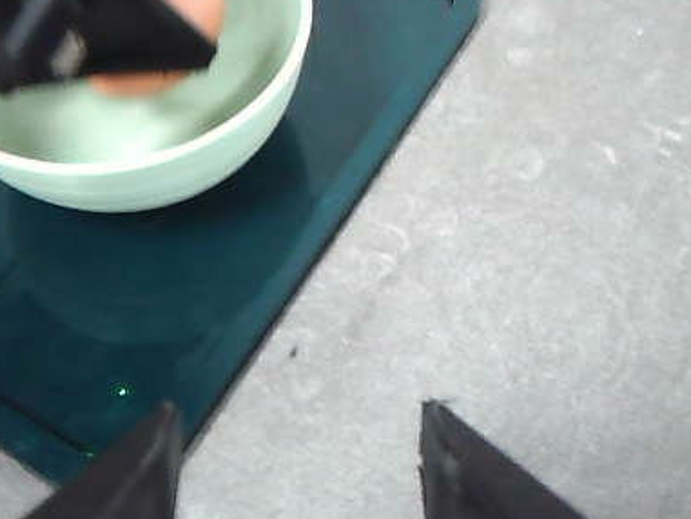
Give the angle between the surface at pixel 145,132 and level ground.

12°.

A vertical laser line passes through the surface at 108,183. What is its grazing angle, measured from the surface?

7°.

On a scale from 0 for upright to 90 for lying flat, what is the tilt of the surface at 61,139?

59°.

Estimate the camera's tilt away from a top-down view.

31°.

